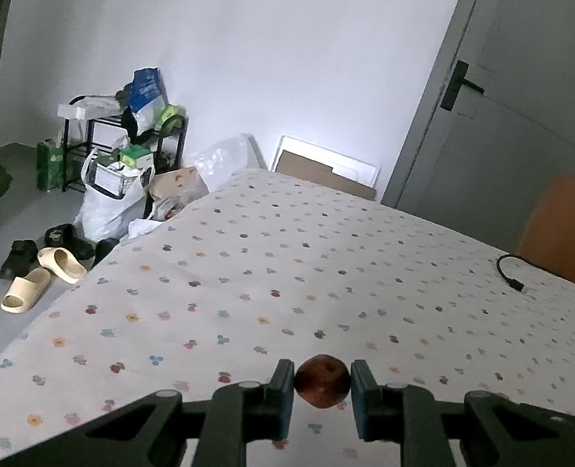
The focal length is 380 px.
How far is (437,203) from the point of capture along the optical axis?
5.292ft

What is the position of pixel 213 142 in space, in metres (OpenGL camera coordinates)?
(-0.356, 0.437, -1.755)

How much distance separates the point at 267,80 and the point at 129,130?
680 mm

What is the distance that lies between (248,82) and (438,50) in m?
0.843

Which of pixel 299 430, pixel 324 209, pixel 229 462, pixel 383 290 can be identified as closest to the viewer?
pixel 229 462

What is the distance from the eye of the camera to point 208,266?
26.7 cm

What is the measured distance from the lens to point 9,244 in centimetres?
128.6

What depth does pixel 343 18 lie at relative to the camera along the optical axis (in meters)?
1.428

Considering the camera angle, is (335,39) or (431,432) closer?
(431,432)

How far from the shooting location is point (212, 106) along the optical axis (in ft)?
5.553

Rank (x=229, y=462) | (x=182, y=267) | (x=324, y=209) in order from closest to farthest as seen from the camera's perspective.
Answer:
(x=229, y=462) < (x=182, y=267) < (x=324, y=209)

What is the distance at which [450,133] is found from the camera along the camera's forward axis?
1492 mm

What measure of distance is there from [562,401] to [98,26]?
2260mm

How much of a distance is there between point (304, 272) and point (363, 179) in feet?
4.623

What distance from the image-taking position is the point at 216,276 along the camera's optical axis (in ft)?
0.850

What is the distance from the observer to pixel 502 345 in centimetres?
26.9

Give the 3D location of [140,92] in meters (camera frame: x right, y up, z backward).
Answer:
(-0.654, 0.632, -1.501)

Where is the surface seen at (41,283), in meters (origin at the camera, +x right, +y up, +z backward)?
(-0.888, -0.146, -1.144)

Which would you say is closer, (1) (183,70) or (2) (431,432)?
(2) (431,432)

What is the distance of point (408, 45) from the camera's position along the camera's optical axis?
1413 millimetres

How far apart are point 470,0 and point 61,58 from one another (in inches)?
82.37

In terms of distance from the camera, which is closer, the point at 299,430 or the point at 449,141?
the point at 299,430

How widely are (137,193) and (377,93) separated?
1.079m
